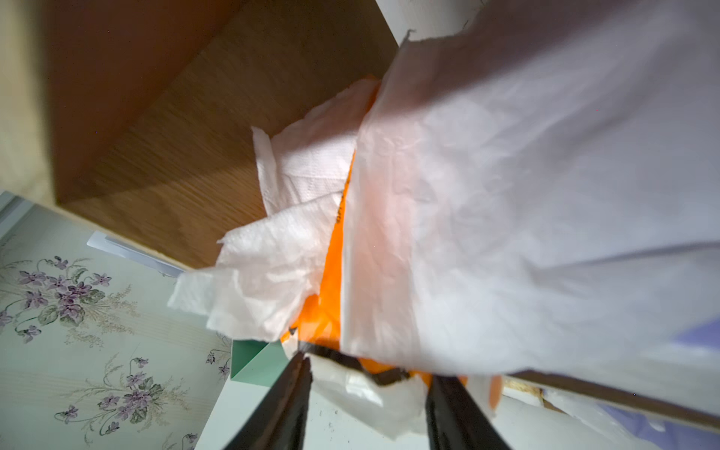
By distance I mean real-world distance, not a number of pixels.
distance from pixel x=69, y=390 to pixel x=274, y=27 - 23.6 in
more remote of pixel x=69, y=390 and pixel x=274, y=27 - pixel x=69, y=390
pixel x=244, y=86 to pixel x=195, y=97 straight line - 1.0 in
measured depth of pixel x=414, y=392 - 3.2 in
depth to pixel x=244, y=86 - 5.1 in
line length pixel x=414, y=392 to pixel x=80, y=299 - 22.9 in
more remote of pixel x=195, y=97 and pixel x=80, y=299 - pixel x=80, y=299
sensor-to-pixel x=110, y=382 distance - 17.1 in
